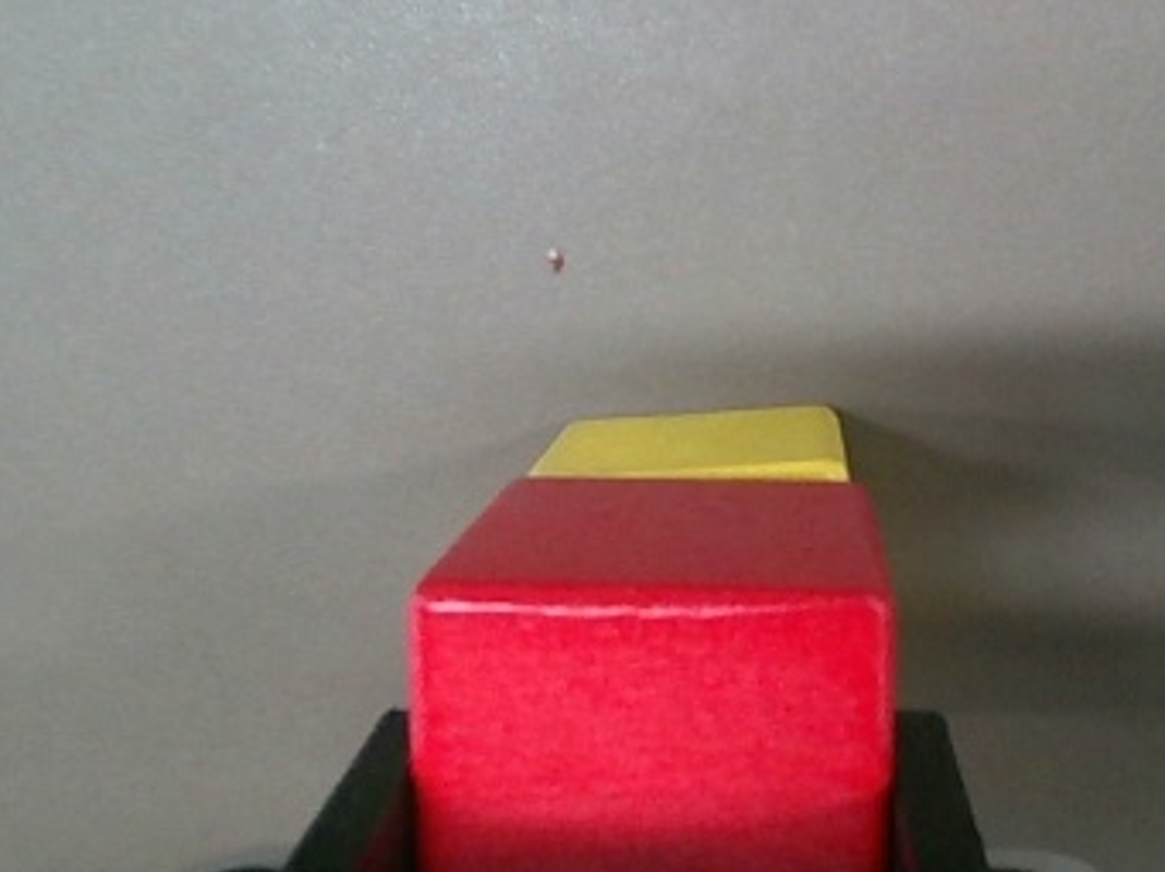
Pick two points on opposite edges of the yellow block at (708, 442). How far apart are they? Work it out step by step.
Real size ≈ 5.1 cm
Endpoints: (551, 442), (845, 442)
Size in the image = 845 − 551 = 294 px
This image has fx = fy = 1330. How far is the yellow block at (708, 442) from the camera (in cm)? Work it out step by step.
Depth = focal length × real size ÷ size in the image = 1330 × 5.1 ÷ 294 = 23.1 cm
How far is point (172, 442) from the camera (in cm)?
24.3
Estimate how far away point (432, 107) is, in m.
0.235
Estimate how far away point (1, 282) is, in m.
0.240
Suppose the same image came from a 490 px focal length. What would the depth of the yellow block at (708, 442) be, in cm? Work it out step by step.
Depth = focal length × real size ÷ size in the image = 490 × 5.1 ÷ 294 = 8.5 cm
